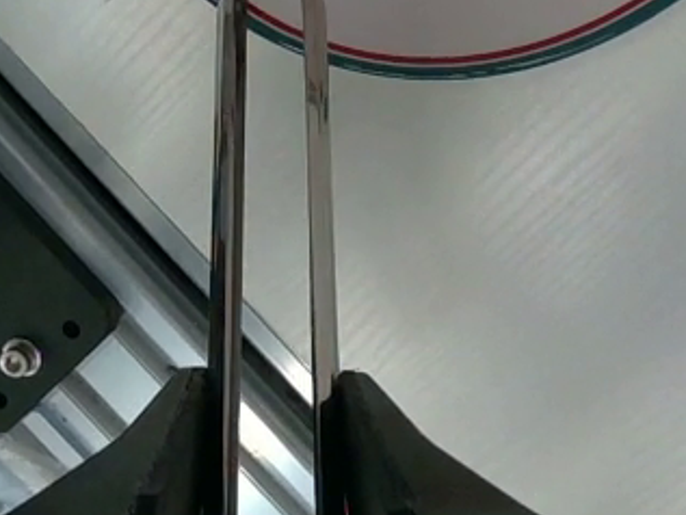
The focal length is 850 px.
the point at (70, 440) vs the point at (581, 189) closest ... point at (581, 189)
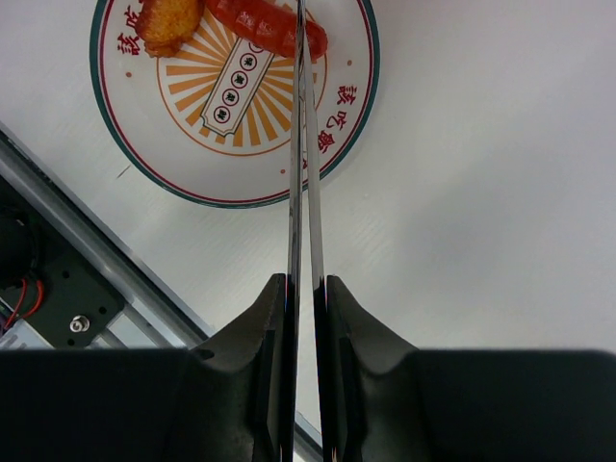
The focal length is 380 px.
the point at (360, 316) vs the point at (524, 237) closest ... point at (360, 316)
